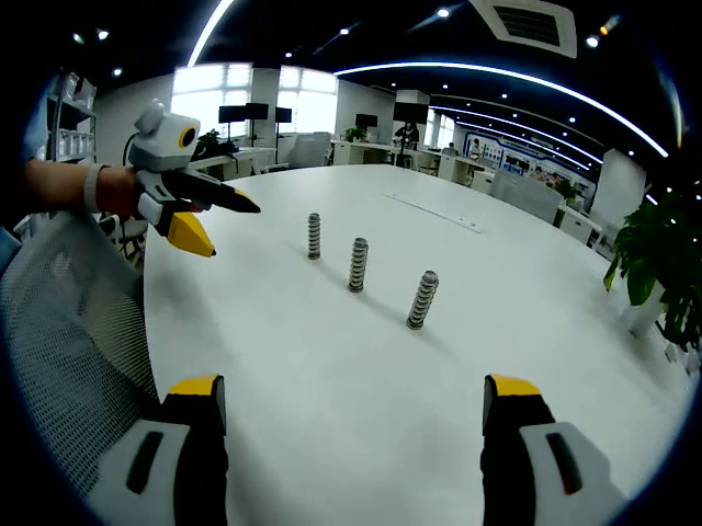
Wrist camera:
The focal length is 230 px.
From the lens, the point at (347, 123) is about 489.8 cm away.
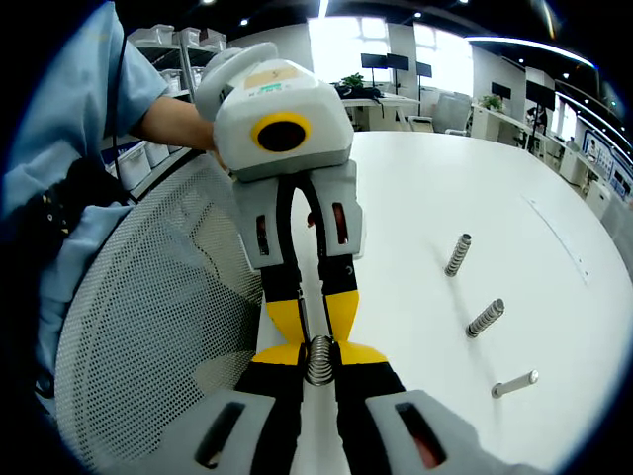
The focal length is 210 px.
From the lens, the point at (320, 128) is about 8.9 cm away.
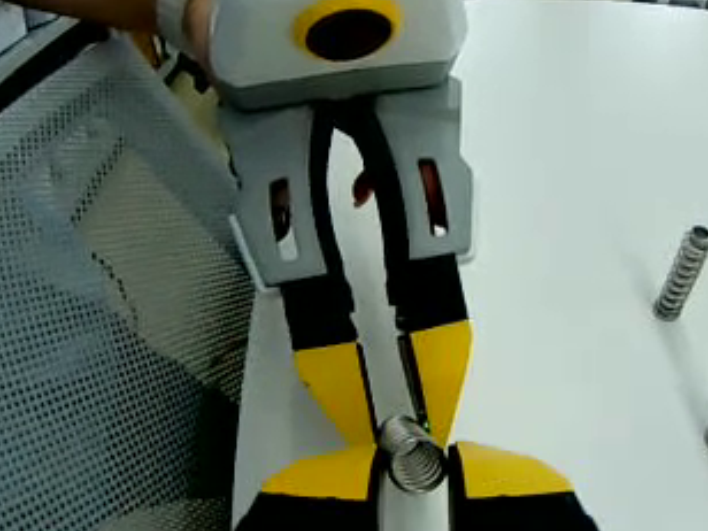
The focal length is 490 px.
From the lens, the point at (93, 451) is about 20.7 cm away.
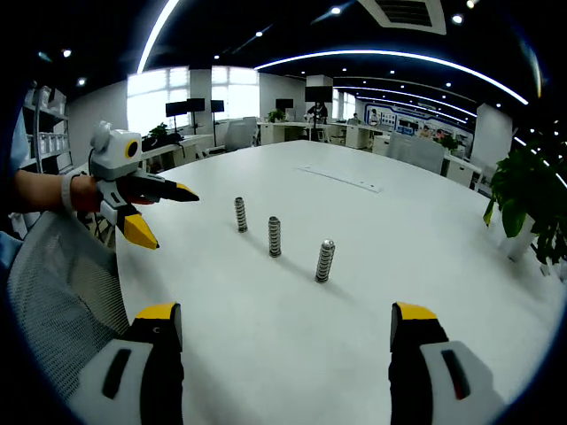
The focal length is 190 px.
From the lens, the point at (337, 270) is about 23.7 cm away.
